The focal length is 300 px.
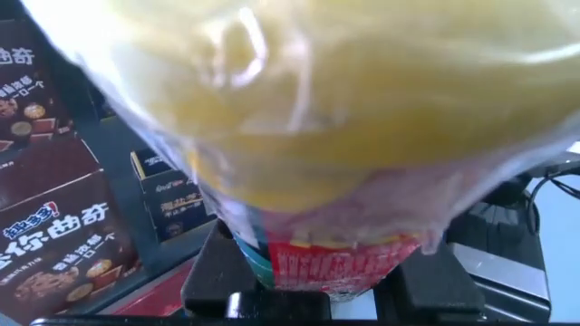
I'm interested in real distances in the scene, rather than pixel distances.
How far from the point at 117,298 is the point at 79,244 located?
71 mm

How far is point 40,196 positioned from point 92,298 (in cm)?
10.7

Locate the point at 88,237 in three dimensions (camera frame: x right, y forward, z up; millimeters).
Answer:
(-158, 231, -56)

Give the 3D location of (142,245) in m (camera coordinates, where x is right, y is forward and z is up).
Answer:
(-0.136, 0.273, -0.073)

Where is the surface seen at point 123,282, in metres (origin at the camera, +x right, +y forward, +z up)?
(-0.151, 0.267, -0.105)

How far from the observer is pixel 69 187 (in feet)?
0.691

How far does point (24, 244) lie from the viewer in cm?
20.1

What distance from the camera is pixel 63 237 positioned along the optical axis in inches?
8.59

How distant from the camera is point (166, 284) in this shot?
0.930ft

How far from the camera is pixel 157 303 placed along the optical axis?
27.8 centimetres

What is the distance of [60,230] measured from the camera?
0.704ft

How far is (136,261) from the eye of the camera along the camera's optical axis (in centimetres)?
27.0

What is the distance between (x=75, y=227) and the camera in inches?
8.71

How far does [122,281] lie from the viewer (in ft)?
0.873
